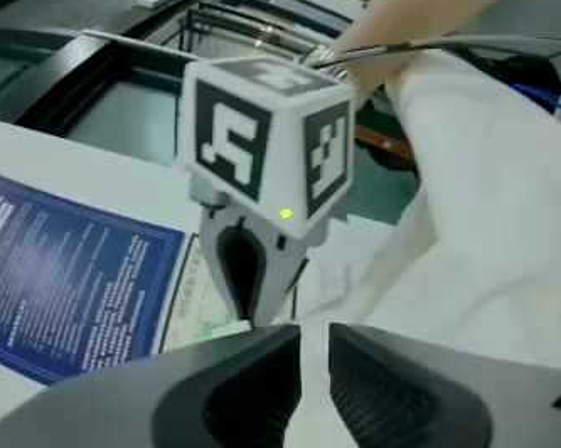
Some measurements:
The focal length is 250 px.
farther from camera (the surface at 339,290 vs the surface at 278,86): surface at 339,290
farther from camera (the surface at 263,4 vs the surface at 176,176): surface at 263,4
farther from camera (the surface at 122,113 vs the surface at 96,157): surface at 122,113
